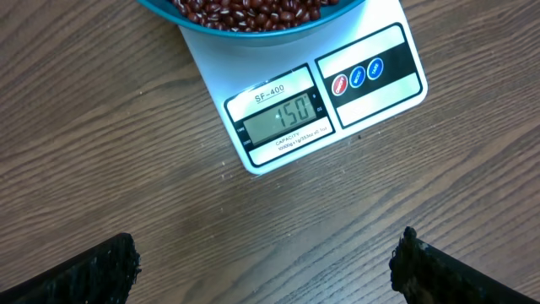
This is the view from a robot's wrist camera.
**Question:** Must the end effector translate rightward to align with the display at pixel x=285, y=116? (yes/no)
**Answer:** yes

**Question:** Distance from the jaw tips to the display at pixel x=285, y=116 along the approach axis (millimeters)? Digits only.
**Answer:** 126

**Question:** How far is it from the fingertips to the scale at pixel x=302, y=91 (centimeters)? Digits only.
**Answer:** 13.6

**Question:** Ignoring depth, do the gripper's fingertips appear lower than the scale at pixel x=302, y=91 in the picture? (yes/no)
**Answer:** yes

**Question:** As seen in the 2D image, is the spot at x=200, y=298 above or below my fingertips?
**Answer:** below

